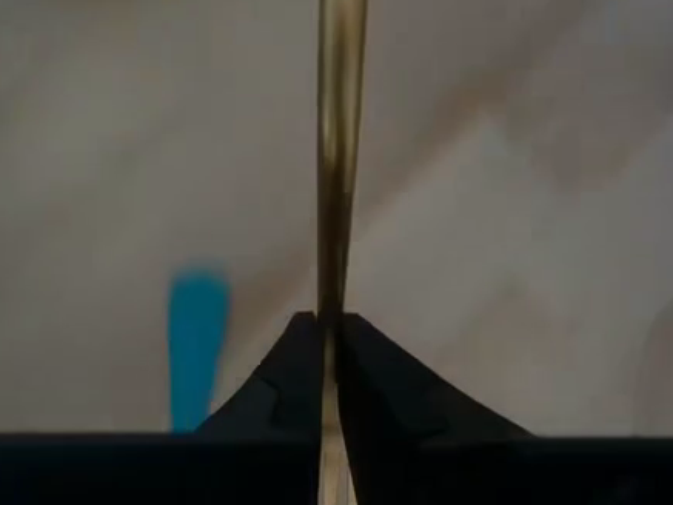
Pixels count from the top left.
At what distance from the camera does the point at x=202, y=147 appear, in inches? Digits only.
6.3
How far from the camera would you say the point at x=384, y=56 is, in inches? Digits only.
7.0
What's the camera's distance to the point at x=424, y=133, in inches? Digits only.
7.0
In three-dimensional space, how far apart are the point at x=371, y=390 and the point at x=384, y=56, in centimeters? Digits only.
13.7
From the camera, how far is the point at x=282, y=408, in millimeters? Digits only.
63
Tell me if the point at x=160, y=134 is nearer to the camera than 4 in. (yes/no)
No.
